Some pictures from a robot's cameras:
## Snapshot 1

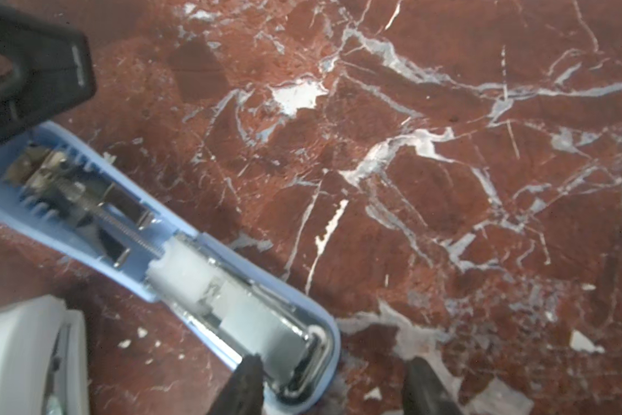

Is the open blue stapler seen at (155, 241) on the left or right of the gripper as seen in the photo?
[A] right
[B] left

[B] left

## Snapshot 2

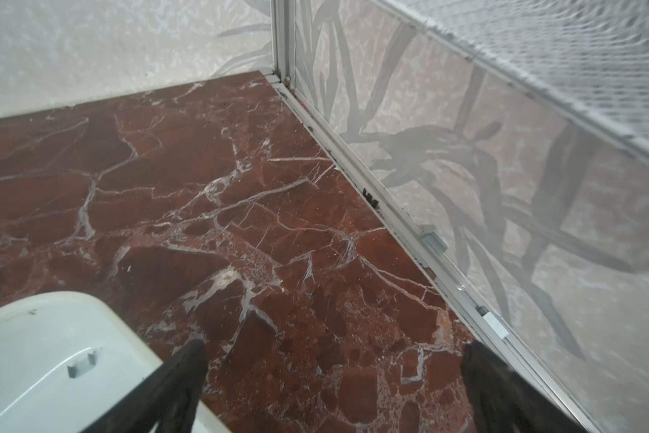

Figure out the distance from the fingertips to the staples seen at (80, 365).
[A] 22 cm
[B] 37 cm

[A] 22 cm

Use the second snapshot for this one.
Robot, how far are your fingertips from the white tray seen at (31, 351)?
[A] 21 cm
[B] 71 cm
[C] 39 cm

[A] 21 cm

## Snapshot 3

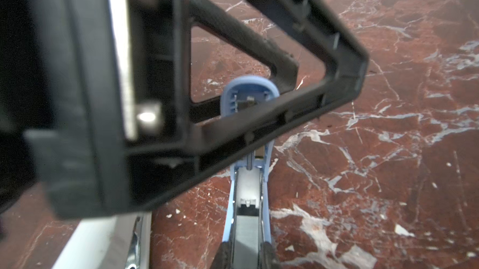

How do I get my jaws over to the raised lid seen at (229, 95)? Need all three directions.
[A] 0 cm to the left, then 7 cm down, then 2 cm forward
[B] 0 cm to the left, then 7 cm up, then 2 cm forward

[B] 0 cm to the left, then 7 cm up, then 2 cm forward

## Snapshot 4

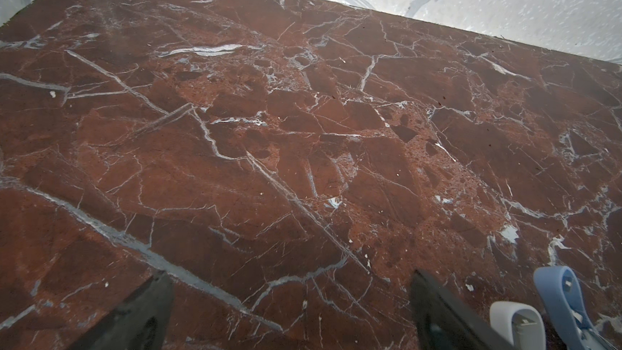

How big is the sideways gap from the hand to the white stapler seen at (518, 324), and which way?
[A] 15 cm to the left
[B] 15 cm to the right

[B] 15 cm to the right

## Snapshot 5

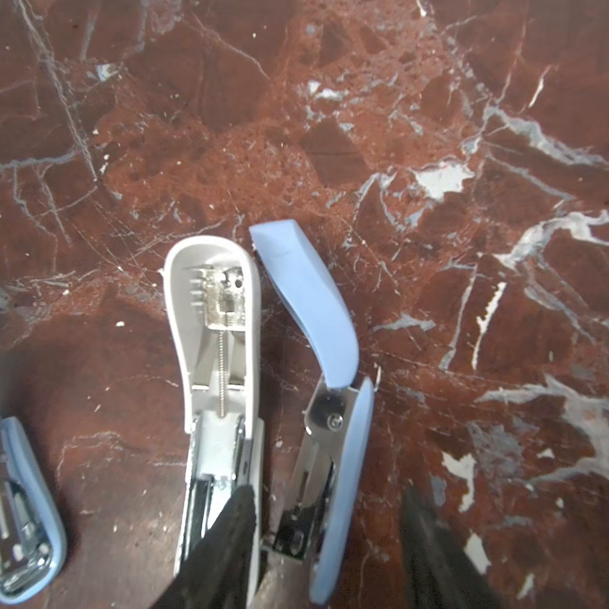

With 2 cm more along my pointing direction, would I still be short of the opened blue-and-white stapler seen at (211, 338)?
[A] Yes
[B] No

[A] Yes

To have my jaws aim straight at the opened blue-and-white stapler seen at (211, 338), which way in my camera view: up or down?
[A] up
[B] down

[A] up

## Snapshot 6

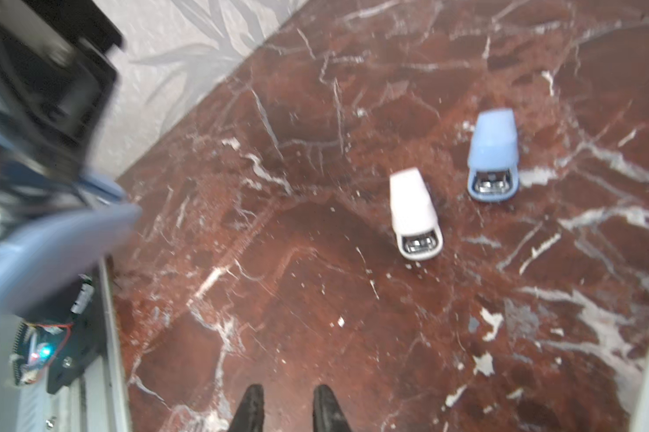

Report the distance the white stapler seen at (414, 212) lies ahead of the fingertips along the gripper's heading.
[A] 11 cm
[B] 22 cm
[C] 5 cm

[A] 11 cm

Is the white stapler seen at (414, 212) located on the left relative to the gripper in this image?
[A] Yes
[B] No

[B] No

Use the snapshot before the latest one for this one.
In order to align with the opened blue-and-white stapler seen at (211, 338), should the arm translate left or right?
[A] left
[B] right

[A] left

